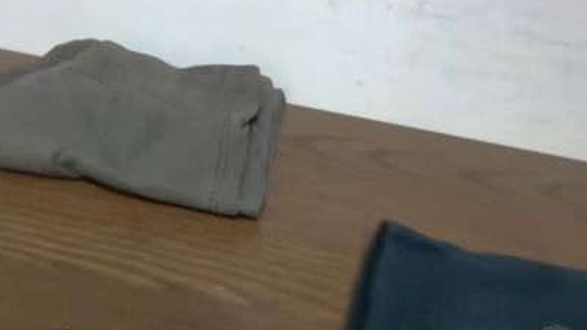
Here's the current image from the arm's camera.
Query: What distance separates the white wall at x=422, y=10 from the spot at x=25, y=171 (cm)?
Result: 42.5 cm
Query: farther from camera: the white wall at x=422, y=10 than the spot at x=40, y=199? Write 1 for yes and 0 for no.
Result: 1
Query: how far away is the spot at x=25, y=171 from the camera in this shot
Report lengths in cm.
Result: 39.9 cm
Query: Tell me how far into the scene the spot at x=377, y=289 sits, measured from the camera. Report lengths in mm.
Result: 338 mm
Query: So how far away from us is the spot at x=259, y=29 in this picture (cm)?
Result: 55.6 cm
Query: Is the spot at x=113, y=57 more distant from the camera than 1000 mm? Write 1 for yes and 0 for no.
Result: 0
